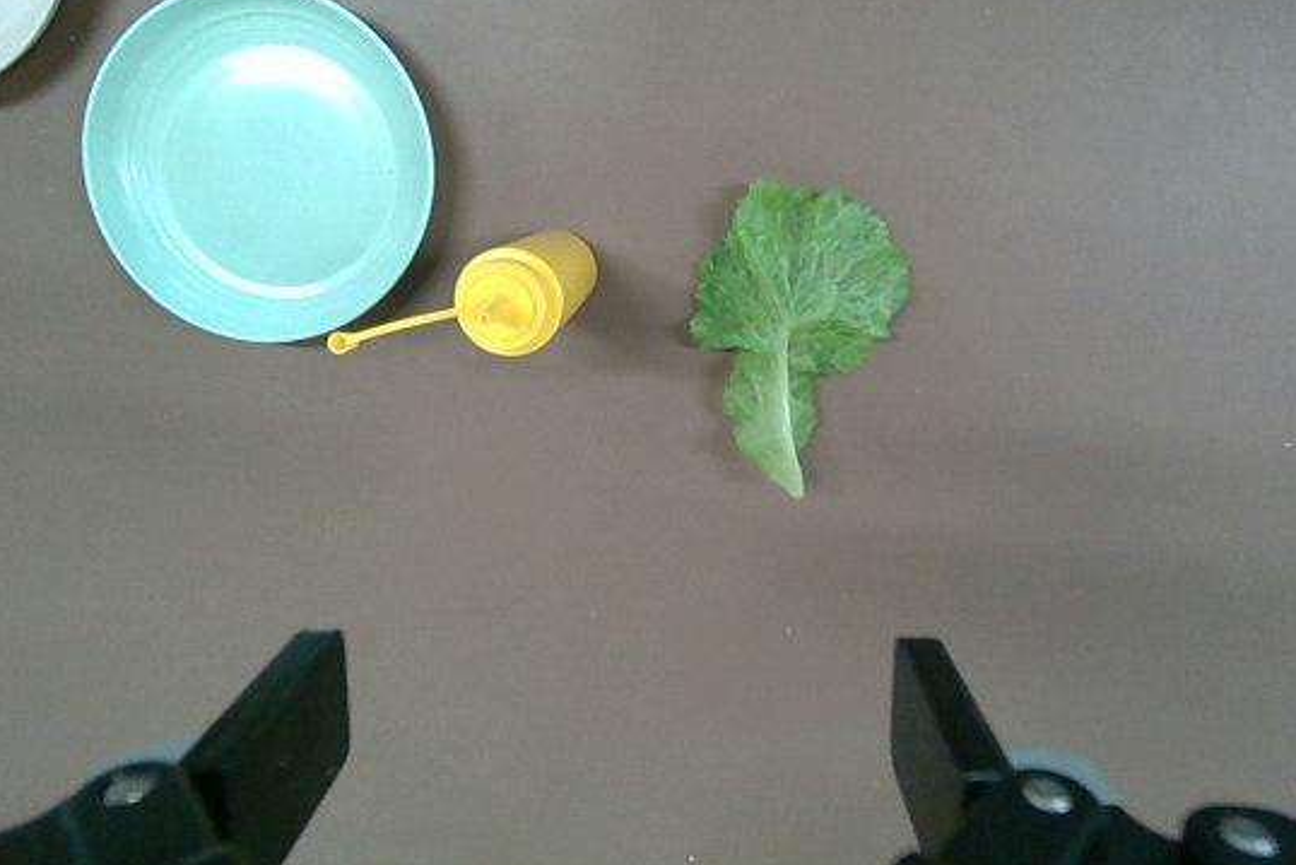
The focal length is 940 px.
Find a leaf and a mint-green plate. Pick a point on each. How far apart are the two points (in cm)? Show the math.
Leaf: pixel (805, 285), depth ≈ 51.9 cm
Mint-green plate: pixel (258, 140), depth ≈ 53.1 cm
Offset across the image ≈ 32.2 cm
Depth offset = 53.1 − 51.9 = 1.2 cm
Distance = √(offset across the image² + depth offset²) = √(32.2² + 1.2²) = 32.2 cm
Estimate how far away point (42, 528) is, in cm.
58.0
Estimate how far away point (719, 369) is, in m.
0.548
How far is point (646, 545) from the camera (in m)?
0.566
